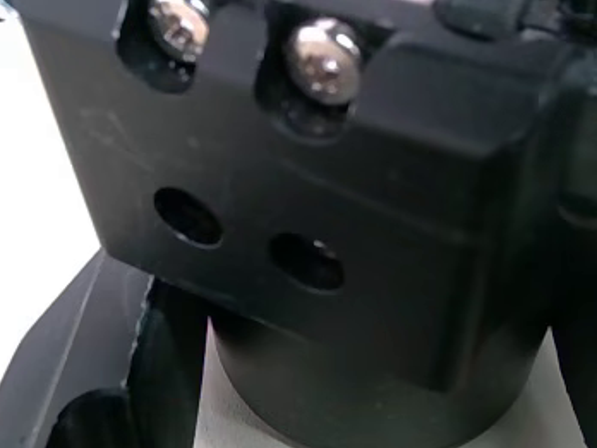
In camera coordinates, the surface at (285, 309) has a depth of five centimetres.
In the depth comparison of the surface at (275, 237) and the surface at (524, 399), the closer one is the surface at (275, 237).
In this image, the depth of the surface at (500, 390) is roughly eight centimetres.
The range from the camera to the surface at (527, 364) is eight centimetres.
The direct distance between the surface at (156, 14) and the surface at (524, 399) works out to seven centimetres.
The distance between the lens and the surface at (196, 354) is eight centimetres.
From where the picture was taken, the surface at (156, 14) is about five centimetres away.
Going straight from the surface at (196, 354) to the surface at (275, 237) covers three centimetres.
